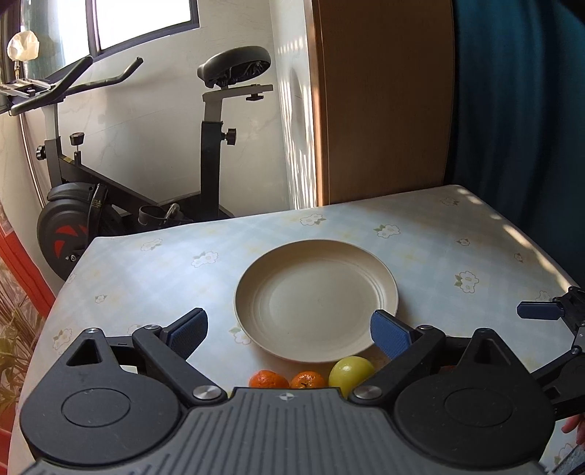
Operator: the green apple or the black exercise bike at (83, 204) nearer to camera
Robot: green apple
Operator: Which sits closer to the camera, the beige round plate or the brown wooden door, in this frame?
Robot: beige round plate
